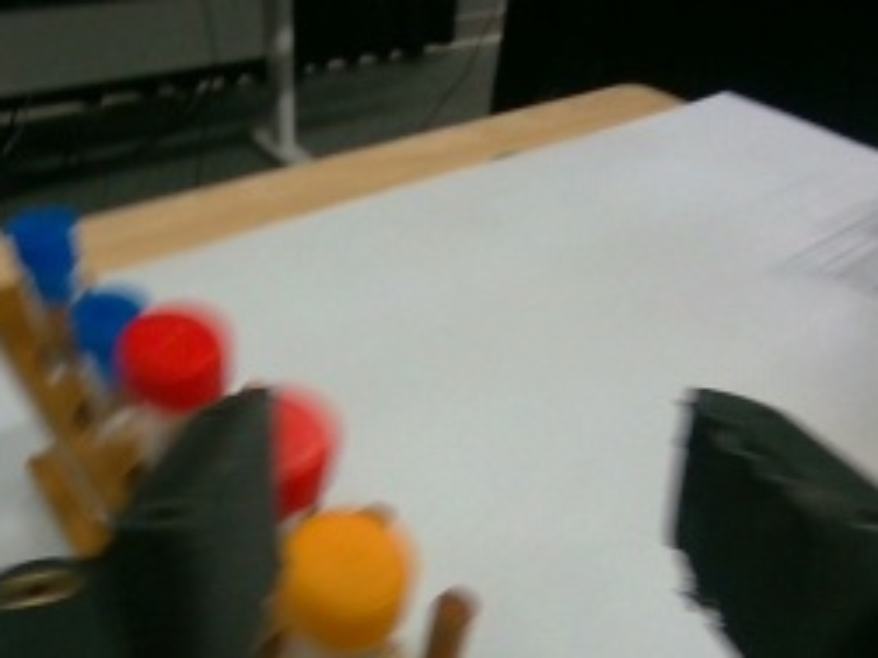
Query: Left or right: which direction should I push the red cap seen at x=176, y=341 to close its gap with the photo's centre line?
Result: right
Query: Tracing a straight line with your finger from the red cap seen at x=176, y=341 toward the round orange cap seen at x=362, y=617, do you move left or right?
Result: right
